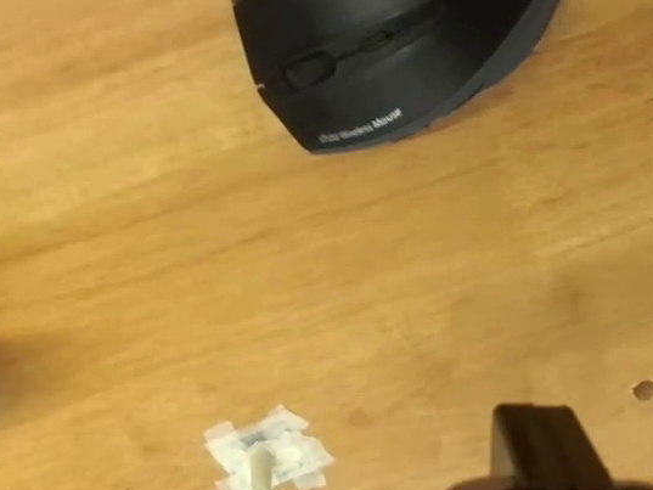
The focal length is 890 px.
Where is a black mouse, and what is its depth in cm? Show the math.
Location: (394, 15)
Endpoints: (241, 37), (540, 37)
Size in the image = 540 - 241 = 299 px
Physical size ≈ 8.9 cm
Distance from the camera = focal length × physical size / size in the image = 890 × 8.9 / 299 = 26.5 cm
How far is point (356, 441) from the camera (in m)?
0.362
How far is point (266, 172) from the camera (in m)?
0.303
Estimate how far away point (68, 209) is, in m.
0.307
